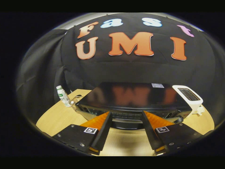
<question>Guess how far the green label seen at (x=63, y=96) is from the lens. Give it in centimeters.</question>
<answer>47.8</answer>
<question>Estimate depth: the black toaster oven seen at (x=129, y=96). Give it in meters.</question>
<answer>0.251</answer>
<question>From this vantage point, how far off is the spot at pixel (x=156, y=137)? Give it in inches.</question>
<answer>2.1</answer>
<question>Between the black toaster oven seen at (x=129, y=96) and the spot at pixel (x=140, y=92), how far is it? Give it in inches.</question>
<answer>2.0</answer>
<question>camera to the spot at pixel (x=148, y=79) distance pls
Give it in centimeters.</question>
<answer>51.2</answer>
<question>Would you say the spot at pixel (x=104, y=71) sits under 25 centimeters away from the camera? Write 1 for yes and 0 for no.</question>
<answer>0</answer>
